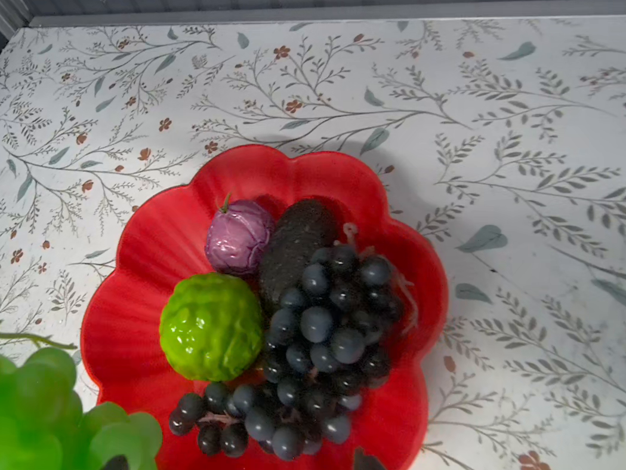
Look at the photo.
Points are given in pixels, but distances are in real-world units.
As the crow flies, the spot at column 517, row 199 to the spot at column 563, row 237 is 3.7 centimeters.
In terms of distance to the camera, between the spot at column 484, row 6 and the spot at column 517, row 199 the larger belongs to the spot at column 484, row 6.
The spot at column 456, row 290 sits 29.8 centimeters from the camera.
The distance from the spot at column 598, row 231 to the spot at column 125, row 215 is 38.5 centimeters.
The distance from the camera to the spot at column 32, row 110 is 49.4 centimeters.
